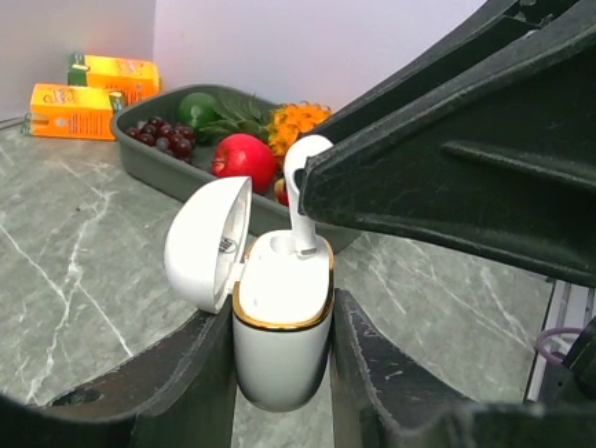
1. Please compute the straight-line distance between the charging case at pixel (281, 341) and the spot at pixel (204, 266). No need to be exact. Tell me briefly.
roughly 2 cm
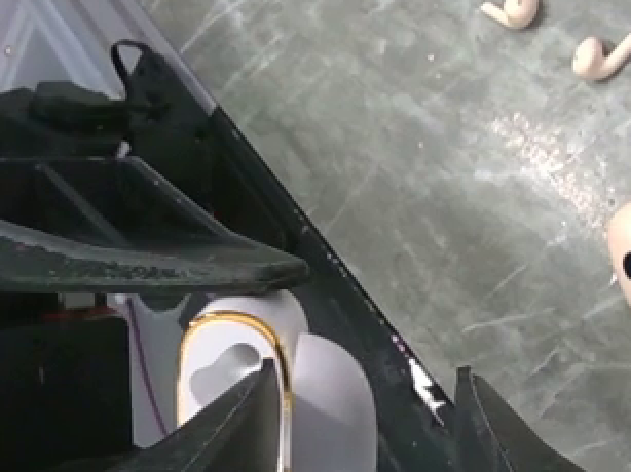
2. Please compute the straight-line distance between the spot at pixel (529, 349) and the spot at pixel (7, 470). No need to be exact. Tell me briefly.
roughly 24 cm
